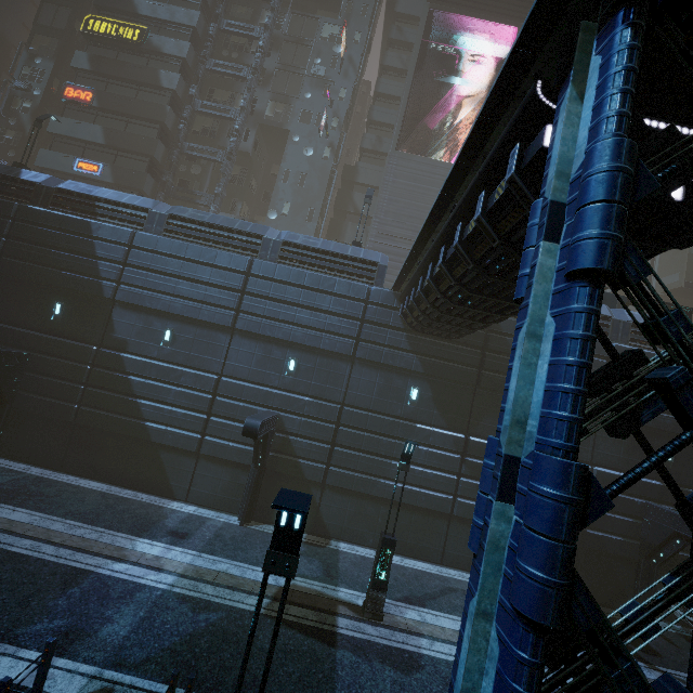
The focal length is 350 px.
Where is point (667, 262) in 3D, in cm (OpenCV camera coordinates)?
(3399, -889, 3669)

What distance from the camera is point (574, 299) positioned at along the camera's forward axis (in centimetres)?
323

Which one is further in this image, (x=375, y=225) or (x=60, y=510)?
(x=375, y=225)

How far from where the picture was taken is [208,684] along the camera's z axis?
744cm

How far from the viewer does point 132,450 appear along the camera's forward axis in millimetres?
16141

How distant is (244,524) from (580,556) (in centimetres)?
1533

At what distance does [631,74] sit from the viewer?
134 inches

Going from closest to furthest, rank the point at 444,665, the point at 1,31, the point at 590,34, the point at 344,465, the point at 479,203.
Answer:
the point at 590,34
the point at 479,203
the point at 444,665
the point at 344,465
the point at 1,31

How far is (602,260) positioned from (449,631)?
12.8m

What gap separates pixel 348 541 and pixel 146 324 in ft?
46.1

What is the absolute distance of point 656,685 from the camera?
2963 millimetres

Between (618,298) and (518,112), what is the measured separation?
148 inches

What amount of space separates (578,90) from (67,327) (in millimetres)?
20683

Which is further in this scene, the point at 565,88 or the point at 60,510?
the point at 60,510

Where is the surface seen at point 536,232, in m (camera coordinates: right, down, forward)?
(2.34, -1.40, 4.26)

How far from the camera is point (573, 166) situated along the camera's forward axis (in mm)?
3738

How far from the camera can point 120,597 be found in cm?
931

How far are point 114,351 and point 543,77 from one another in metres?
18.5

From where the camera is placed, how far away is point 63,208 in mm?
17859

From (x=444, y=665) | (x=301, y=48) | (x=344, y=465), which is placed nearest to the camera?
(x=444, y=665)

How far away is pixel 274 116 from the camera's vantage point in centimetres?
3173

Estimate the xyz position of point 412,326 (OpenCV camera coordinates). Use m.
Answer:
(3.05, -0.93, 16.12)
